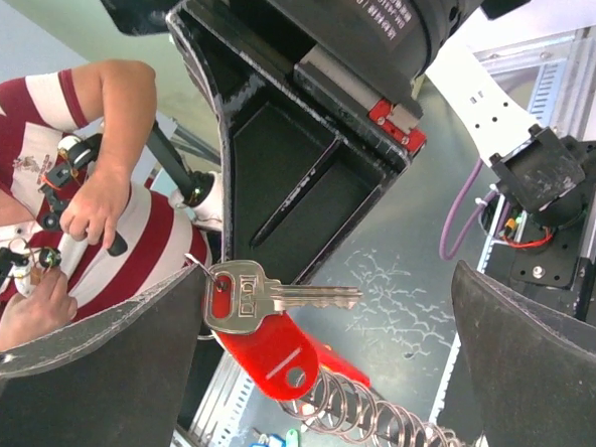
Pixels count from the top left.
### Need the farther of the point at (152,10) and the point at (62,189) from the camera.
The point at (62,189)

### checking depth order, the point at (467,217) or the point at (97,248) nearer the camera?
The point at (467,217)

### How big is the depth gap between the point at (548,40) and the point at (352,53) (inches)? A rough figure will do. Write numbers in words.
Twenty inches

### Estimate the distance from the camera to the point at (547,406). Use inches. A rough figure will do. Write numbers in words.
Three inches

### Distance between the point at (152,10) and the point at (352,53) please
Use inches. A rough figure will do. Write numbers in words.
Four inches

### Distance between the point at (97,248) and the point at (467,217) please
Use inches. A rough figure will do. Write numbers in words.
Twenty-seven inches

